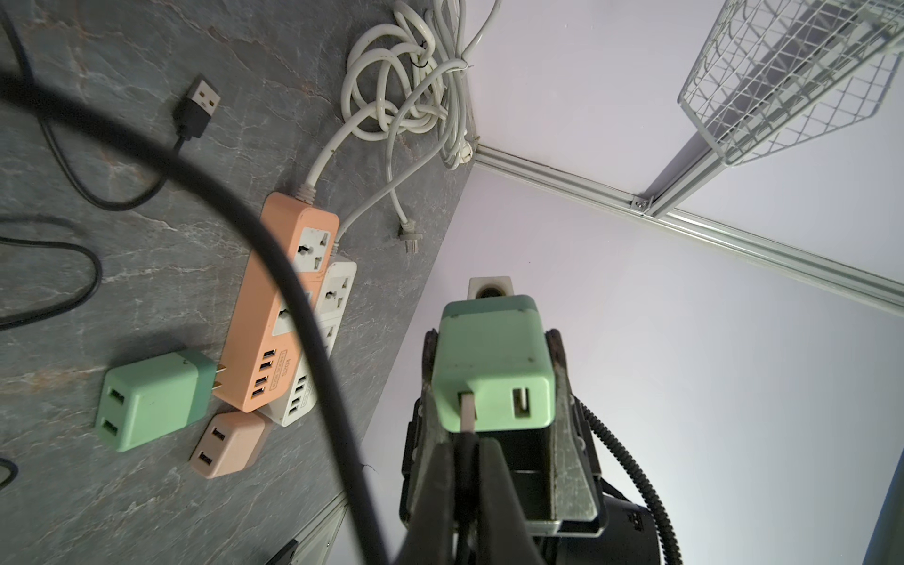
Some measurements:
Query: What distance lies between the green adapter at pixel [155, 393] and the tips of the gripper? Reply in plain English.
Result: Looks like 7.5 inches.
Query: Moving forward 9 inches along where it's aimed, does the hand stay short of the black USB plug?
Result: no
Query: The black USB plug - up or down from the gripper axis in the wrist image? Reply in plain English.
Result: Go up.
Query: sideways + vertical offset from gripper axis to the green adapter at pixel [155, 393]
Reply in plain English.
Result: It's 6.7 inches left and 1.8 inches down.
